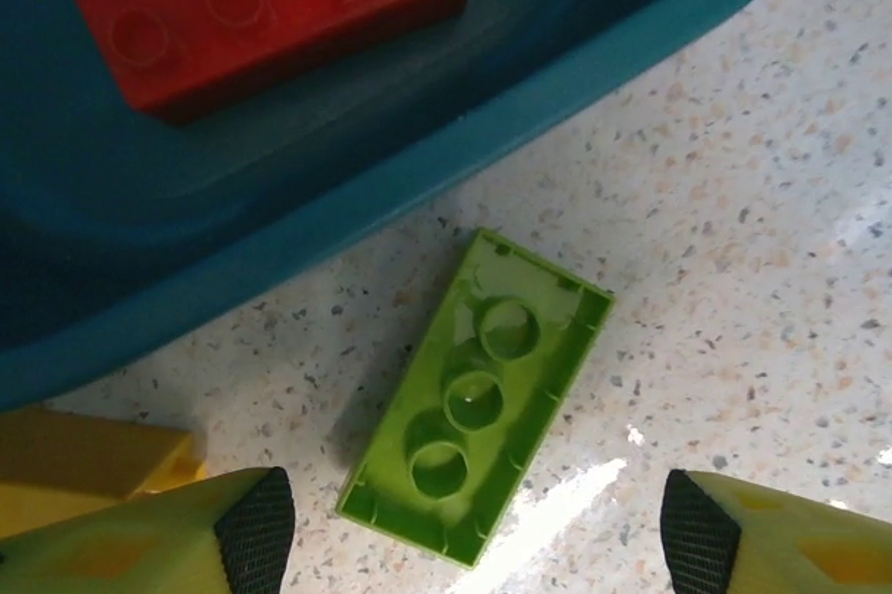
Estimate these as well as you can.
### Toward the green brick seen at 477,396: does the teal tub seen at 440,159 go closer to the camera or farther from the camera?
farther

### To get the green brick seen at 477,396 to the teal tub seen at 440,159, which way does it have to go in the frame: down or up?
up

